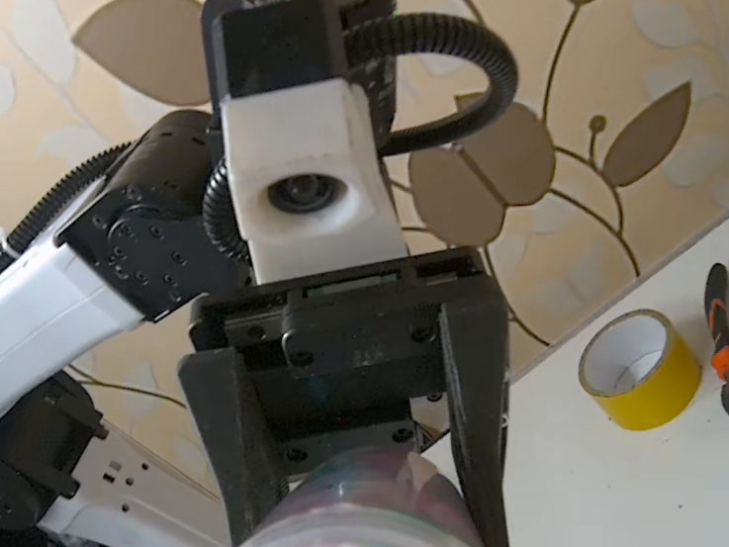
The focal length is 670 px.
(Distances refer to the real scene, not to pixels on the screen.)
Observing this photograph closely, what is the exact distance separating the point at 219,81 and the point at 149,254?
0.18 m

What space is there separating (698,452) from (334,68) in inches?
18.77

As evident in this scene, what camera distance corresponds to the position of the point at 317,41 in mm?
152

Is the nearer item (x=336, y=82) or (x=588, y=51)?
(x=336, y=82)

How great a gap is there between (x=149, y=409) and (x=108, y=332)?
0.53 metres

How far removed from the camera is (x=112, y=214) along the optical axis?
1.002 feet

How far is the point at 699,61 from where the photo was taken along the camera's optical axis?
2.203 feet

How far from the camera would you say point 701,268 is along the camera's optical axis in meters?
0.64

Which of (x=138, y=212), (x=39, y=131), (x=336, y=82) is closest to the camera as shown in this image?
(x=336, y=82)

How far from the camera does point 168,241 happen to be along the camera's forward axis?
0.31 metres

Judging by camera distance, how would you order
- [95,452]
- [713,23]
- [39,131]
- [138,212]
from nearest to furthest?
1. [138,212]
2. [95,452]
3. [713,23]
4. [39,131]

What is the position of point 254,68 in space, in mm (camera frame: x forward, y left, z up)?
(150, 23, 40)

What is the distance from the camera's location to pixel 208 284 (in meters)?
0.32

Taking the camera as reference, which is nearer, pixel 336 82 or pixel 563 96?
pixel 336 82

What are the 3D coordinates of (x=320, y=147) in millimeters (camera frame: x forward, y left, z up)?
(146, 9, 24)

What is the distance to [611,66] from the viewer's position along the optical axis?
0.67 metres

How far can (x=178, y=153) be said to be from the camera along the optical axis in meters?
0.31

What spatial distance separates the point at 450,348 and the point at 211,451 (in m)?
0.07

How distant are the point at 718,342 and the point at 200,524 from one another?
444 millimetres

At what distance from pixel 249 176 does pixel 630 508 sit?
0.48 meters

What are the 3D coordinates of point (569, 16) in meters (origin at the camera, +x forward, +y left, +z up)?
(0.656, -0.191, 0.217)

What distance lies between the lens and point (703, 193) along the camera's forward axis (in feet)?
2.37

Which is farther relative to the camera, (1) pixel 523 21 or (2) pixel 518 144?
(2) pixel 518 144
